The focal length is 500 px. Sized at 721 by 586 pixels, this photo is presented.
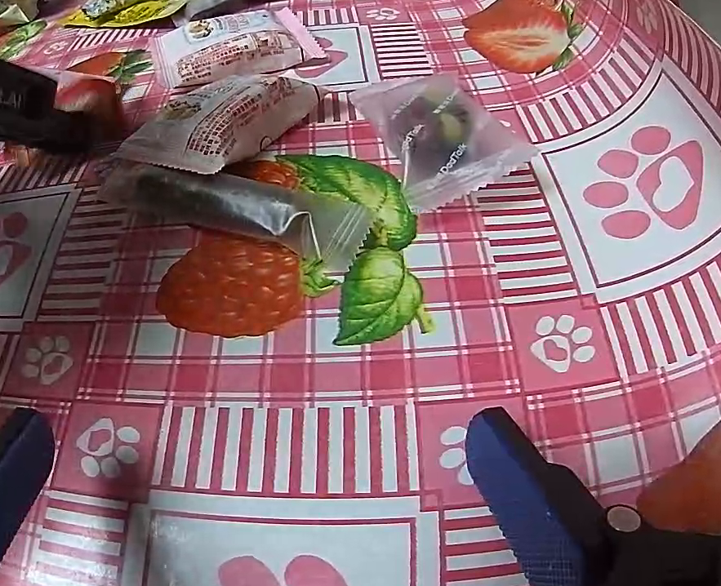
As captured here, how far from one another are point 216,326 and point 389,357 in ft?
0.147

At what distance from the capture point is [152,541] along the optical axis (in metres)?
0.093

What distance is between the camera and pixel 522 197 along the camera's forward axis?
14.8 cm

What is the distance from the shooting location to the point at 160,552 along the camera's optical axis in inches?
3.62

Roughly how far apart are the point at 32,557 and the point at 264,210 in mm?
110

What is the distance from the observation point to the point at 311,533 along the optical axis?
0.096 metres

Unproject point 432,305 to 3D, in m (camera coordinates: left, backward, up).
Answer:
(-0.018, -0.127, -0.003)

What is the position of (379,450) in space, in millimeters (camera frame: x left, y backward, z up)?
(-5, -106, -34)

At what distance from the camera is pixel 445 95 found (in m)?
0.146

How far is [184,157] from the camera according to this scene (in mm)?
144

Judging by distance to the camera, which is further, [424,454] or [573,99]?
[573,99]

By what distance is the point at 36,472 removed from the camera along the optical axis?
3.25 inches

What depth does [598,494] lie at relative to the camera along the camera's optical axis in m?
0.096

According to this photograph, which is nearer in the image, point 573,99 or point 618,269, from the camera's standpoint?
point 618,269

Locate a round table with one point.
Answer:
(662, 233)

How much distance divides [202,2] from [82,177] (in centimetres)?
13.6

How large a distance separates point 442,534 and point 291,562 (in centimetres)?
3.1

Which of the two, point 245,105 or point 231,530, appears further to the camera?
point 245,105
